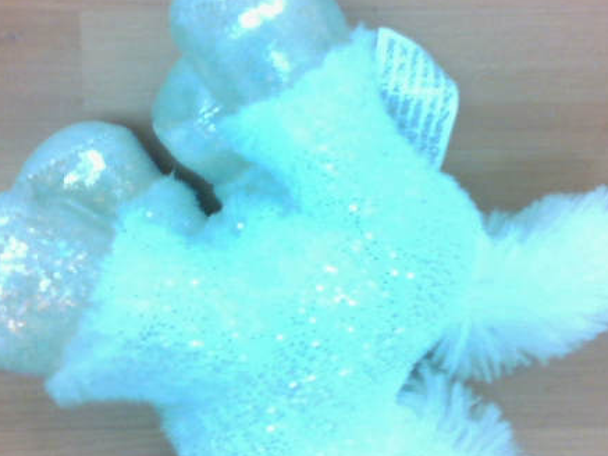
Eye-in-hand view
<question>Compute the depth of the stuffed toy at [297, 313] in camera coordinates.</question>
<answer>approximately 19.3 cm</answer>
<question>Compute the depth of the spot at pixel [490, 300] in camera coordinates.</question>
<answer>approximately 23.6 cm</answer>
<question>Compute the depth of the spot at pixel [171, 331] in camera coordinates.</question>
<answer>approximately 18.9 cm</answer>
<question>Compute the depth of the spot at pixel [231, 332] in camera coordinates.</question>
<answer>approximately 19.2 cm</answer>
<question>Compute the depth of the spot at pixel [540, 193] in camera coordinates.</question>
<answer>approximately 25.6 cm</answer>
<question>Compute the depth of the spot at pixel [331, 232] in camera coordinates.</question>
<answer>approximately 19.6 cm</answer>
